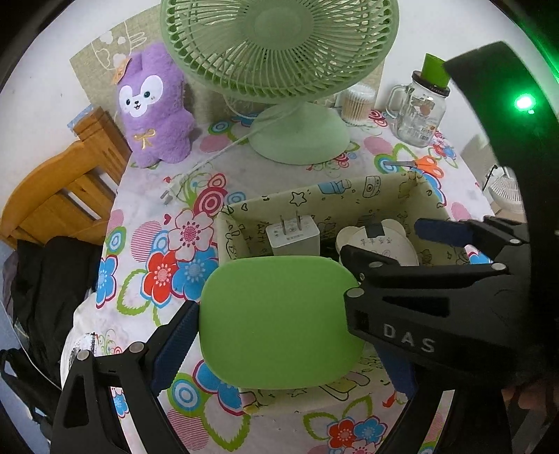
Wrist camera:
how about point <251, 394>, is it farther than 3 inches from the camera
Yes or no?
yes
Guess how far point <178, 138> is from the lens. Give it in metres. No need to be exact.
0.29
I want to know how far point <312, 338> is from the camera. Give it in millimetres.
99
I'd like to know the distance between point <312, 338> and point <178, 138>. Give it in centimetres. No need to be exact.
35
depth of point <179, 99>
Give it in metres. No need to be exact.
0.25
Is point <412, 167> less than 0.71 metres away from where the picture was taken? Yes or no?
yes
